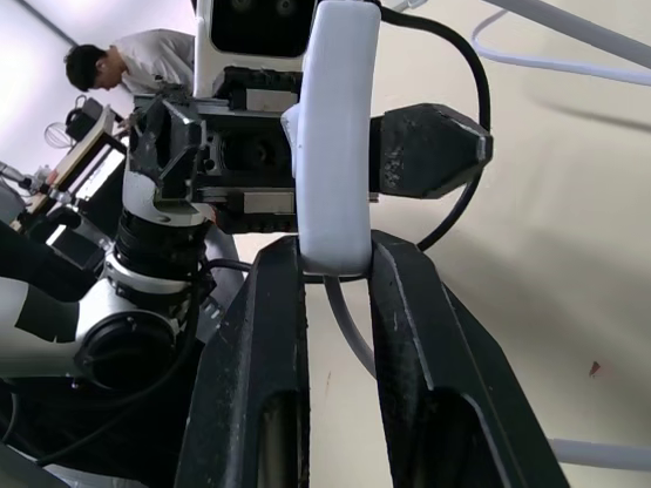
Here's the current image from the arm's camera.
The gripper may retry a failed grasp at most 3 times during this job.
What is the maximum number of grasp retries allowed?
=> 3 retries
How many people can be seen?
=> One person
camera to the object seen at (333, 136) distance pls
(in millimeters)
=> 87 mm
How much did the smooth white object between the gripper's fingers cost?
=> Can't tell from the photo
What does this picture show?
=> A black gripper holds a smooth white object in front of another robot arm, with cables on a pale surface and a person in the background.
Would a ruler show the object seen at (333, 136) as wider than 30 mm?
=> no
